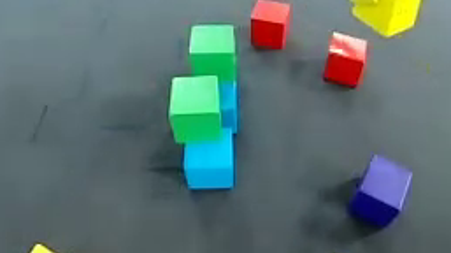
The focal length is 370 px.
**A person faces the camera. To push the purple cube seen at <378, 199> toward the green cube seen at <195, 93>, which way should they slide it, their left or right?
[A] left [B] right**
[B]

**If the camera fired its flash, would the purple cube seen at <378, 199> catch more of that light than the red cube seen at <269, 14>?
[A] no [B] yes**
[B]

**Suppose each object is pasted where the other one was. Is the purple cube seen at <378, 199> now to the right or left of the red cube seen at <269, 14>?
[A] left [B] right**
[A]

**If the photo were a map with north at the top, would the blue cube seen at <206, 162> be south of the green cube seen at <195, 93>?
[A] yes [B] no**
[A]

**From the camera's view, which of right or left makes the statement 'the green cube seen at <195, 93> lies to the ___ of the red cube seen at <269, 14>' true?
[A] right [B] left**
[B]

